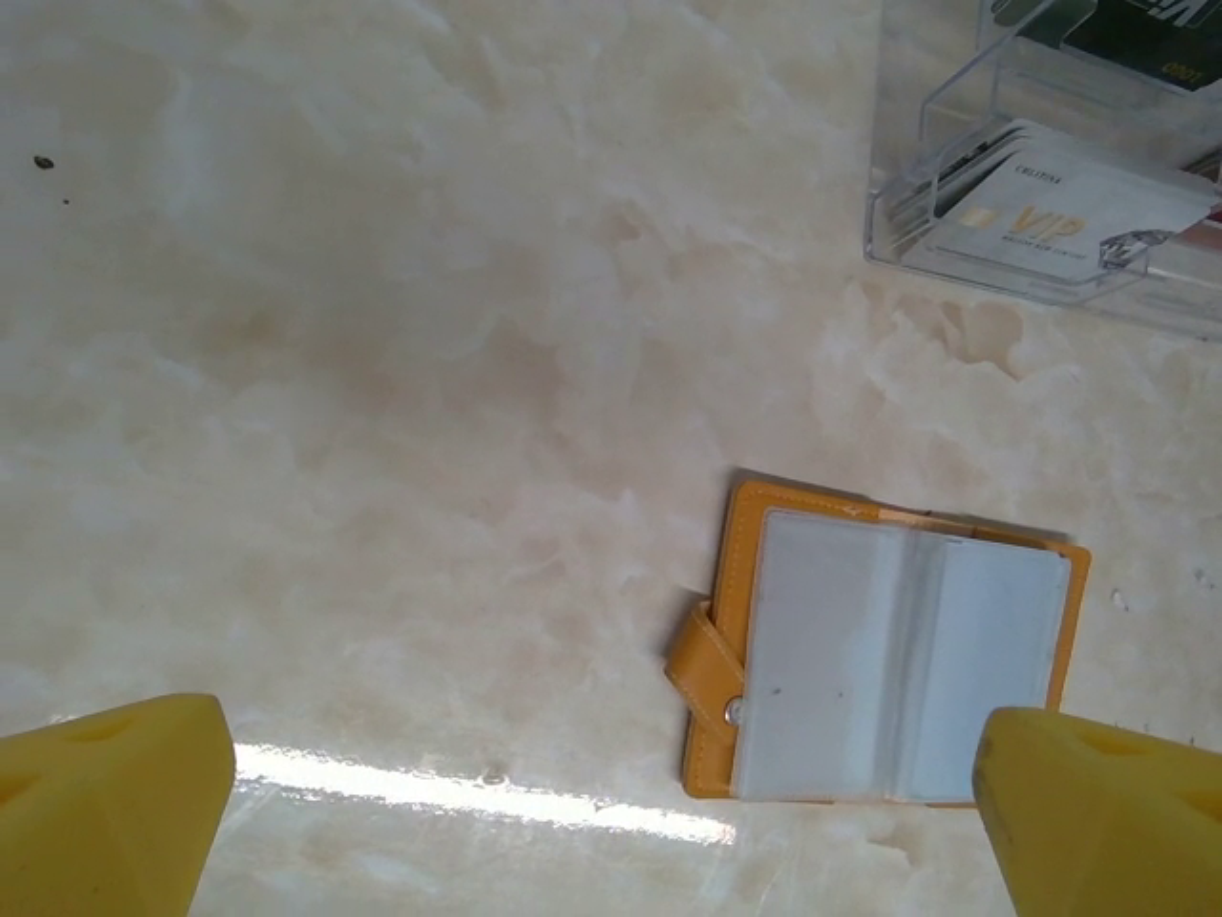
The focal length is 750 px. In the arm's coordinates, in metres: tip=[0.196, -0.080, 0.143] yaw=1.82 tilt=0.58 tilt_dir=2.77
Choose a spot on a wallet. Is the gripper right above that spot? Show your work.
Wallet: at (863, 635)
Spot straight below the gripper: (440, 585)
Gap right in the picture ≈ 0.141 m
Gap up in the picture ≈ -0.022 m
Picture right, in the arm's axes = (cos(yaw), sin(yaw)) = (cos(1.82), sin(1.82)) = (-0.247, 0.969)
Picture up, in the arm's axes = (-sin(yaw), cos(yaw)) = (-0.969, -0.247)
Move = gap right × picture right + gap up × picture up = 0.141 × (-0.247, 0.969) + (-0.022) × (-0.969, -0.247) = (-0.014, 0.142) m
Target = tip + move = (0.196, -0.080) + (-0.014, 0.142) = (0.182, 0.062) m
Length of the move = √((-0.014)² + 0.142²) = 0.143 m
Lined up (within 0.02 m)? 0.143 ≥ 0.02, so no
